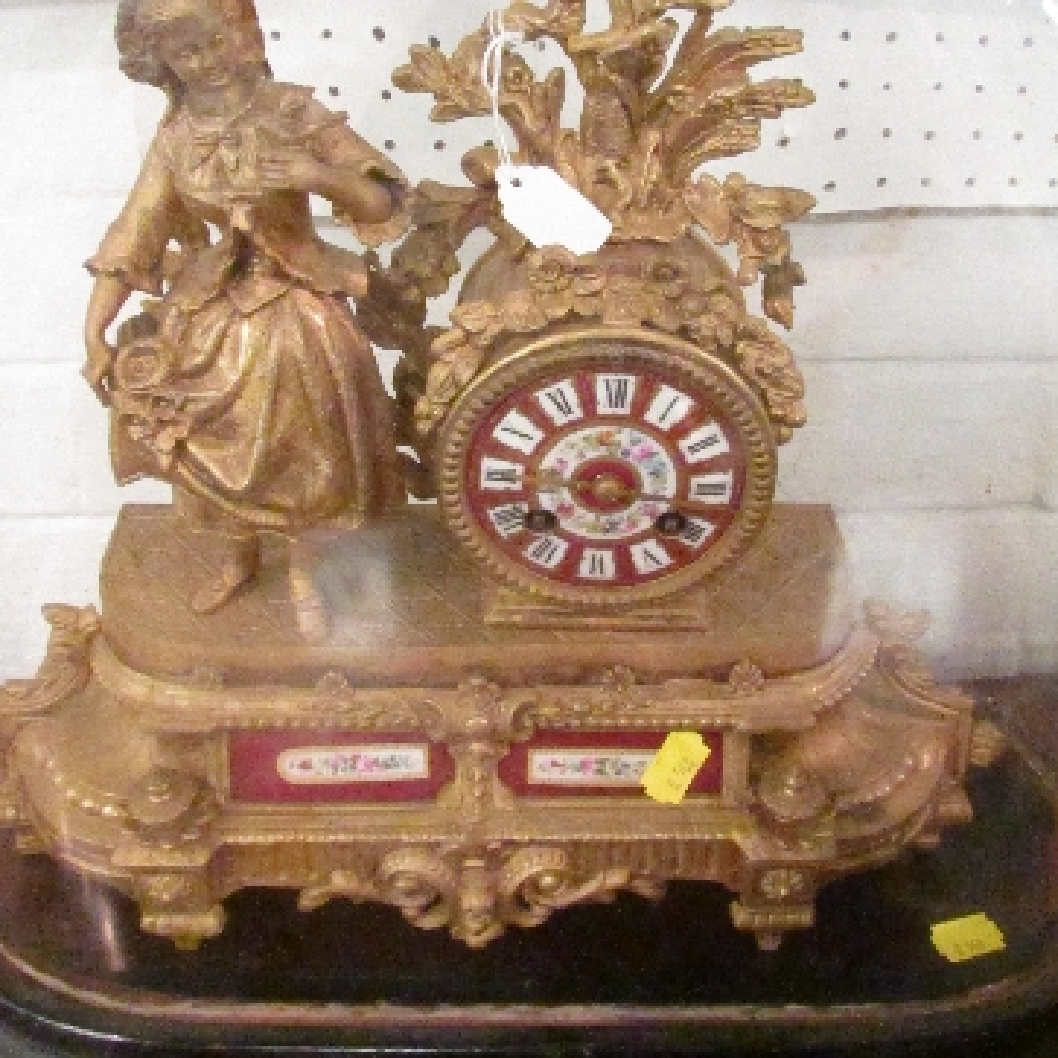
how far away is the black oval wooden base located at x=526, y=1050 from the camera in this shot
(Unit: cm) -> Relative to the camera, the black oval wooden base located at x=526, y=1050 sits at a depth of 76.6 cm.
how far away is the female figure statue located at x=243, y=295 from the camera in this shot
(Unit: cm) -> Relative to the camera, the female figure statue located at x=243, y=295 sits at a depth of 72.6 cm.
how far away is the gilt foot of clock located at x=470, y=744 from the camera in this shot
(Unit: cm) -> Relative to the camera, the gilt foot of clock located at x=470, y=744 sits at a depth of 75.6 cm.
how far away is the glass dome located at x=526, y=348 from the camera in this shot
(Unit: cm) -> Relative to the camera, the glass dome located at x=526, y=348 sits at a depth of 70.8 cm.
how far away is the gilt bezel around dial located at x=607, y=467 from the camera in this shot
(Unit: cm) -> Relative to the camera, the gilt bezel around dial located at x=607, y=467 sits at a depth of 72.7 cm.
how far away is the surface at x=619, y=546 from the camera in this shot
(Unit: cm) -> Relative to the camera, the surface at x=619, y=546 sits at a depth of 74.1 cm.
